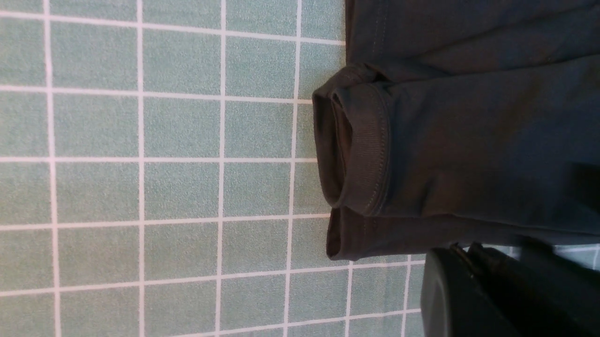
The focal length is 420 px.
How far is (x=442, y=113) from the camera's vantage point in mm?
261

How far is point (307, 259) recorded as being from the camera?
0.980 ft

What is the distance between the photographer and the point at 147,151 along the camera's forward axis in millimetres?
260

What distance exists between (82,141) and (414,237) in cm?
22.7

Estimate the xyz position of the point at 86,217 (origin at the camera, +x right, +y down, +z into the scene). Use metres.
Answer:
(-0.129, 0.027, 0.255)

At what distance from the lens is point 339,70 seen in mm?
285

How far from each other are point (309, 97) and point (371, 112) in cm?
5.4

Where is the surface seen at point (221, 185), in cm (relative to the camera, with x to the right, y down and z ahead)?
(-5.1, 0.8, 27.6)

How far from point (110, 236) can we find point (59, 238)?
2.8 centimetres

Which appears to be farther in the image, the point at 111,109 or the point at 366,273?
the point at 366,273

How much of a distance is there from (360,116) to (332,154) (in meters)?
0.04

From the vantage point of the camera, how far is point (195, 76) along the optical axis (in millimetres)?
262

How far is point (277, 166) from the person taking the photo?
0.28m

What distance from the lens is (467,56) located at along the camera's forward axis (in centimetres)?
29.7

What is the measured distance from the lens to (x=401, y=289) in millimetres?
323

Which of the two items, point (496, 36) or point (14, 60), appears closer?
point (14, 60)

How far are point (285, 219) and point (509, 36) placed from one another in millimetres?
208

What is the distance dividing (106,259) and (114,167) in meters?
0.06

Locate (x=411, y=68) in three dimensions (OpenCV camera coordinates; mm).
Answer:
(75, -71, 288)

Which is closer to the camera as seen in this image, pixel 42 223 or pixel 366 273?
pixel 42 223

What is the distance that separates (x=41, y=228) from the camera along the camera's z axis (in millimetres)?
249
